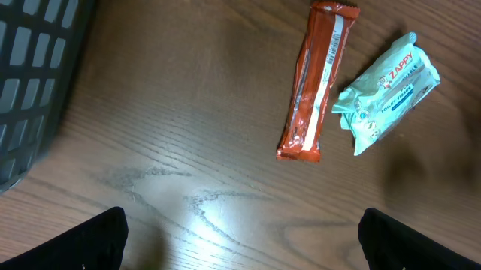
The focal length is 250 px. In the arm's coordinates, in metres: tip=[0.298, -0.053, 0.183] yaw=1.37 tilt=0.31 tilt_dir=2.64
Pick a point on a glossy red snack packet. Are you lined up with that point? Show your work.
Glossy red snack packet: at (333, 16)
Where the gripper would land: (225, 138)
Gap right in the image ≈ 0.112 m
Gap up in the image ≈ 0.132 m
Image right, in the arm's axes = (cos(yaw), sin(yaw)) = (cos(1.37), sin(1.37)) = (0.199, 0.980)
Image up, in the arm's axes = (-sin(yaw), cos(yaw)) = (-0.980, 0.199)
Move = gap right × image right + gap up × image up = 0.112 × (0.199, 0.980) + 0.132 × (-0.980, 0.199) = (-0.107, 0.136) m
Goal = tip + move = (0.298, -0.053) + (-0.107, 0.136) = (0.191, 0.083) m
Length of the move = √((-0.107)² + 0.136²) = 0.173 m
Lined up (within 0.02 m)? 0.173 ≥ 0.02, so no
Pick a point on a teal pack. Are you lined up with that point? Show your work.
Teal pack: at (400, 79)
Where the gripper would land: (225, 138)
Gap right in the image ≈ 0.181 m
Gap up in the image ≈ 0.068 m
Image right, in the arm's axes = (cos(yaw), sin(yaw)) = (cos(1.37), sin(1.37)) = (0.199, 0.980)
Image up, in the arm's axes = (-sin(yaw), cos(yaw)) = (-0.980, 0.199)
Move = gap right × image right + gap up × image up = 0.181 × (0.199, 0.980) + 0.068 × (-0.980, 0.199) = (-0.031, 0.191) m
Goal = tip + move = (0.298, -0.053) + (-0.031, 0.191) = (0.267, 0.138) m
Length of the move = √((-0.031)² + 0.191²) = 0.193 m
Lined up (within 0.02 m)? 0.193 ≥ 0.02, so no
